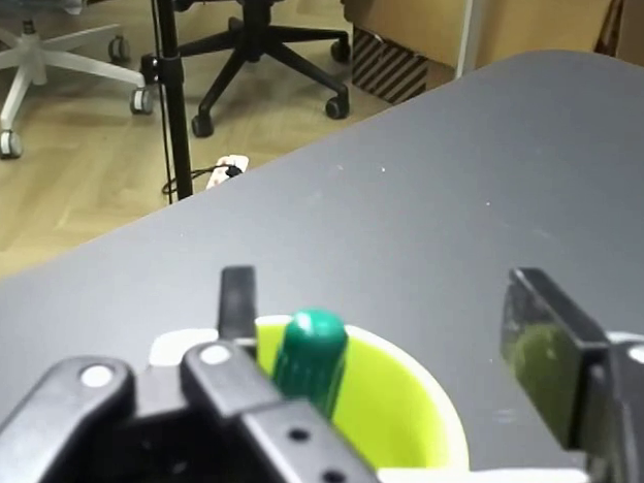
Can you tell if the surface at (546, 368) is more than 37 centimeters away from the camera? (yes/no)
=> no
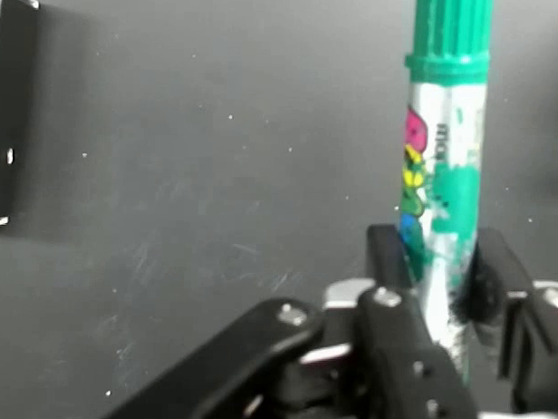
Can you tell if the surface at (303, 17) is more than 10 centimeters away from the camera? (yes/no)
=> yes
